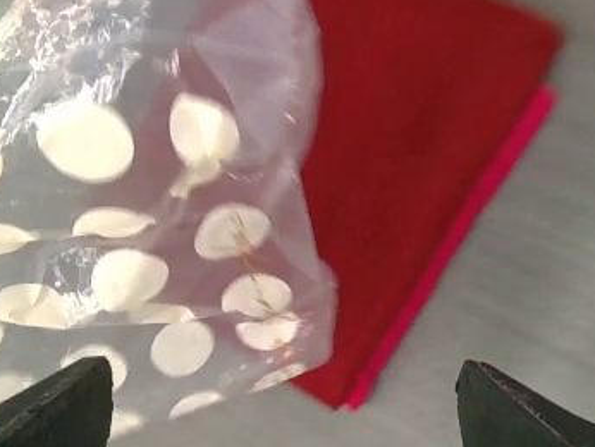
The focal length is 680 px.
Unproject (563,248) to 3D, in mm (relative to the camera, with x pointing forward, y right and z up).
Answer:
(364, 143, -14)

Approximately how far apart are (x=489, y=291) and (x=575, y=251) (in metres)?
0.050

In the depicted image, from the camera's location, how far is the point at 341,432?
1.305 ft

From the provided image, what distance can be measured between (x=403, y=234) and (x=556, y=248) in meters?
0.084

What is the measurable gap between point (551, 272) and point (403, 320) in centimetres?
8.4

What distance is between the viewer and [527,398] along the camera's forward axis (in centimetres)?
11.6

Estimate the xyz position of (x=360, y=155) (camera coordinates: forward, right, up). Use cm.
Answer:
(37.9, 3.5, 3.7)

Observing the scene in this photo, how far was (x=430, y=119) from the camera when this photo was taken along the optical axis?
1.195 ft

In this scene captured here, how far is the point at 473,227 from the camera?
0.380 m

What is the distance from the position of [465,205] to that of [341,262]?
7.3 cm

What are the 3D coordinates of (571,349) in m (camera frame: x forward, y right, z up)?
(0.354, 0.146, -0.068)

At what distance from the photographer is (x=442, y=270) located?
14.74 inches

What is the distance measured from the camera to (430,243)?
36.2cm

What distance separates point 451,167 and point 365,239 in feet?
0.194

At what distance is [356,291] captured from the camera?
0.370 meters

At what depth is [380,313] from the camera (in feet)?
1.198

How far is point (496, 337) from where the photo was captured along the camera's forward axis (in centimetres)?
37.0

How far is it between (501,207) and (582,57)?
9.0 centimetres
